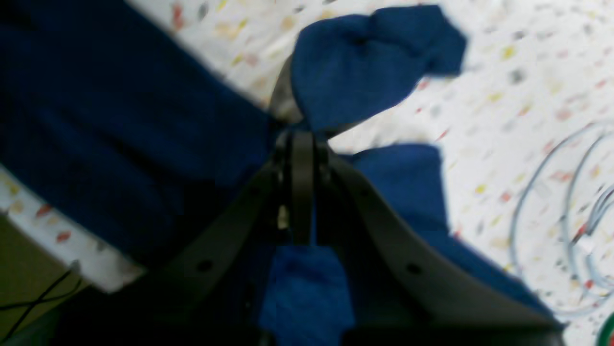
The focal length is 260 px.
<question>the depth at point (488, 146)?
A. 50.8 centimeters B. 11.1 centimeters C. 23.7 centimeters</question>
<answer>C</answer>
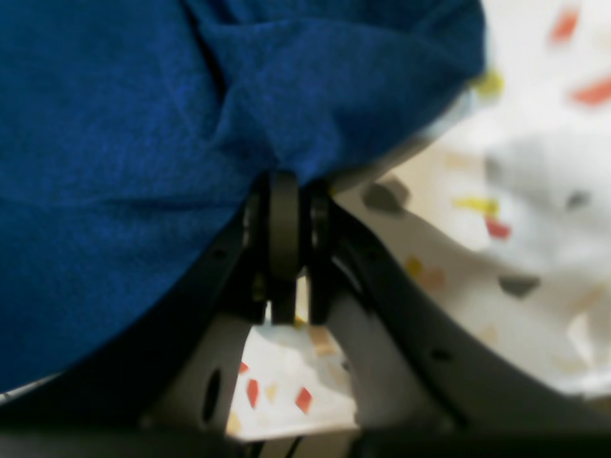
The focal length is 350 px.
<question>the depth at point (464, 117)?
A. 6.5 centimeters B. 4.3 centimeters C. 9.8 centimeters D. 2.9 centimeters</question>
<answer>C</answer>
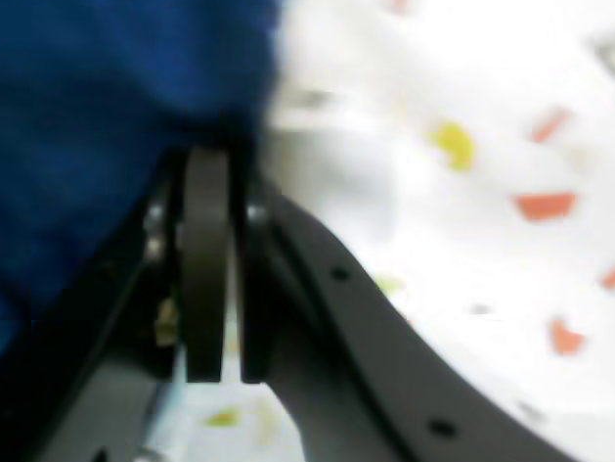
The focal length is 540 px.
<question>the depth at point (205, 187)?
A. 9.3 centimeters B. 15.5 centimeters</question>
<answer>A</answer>
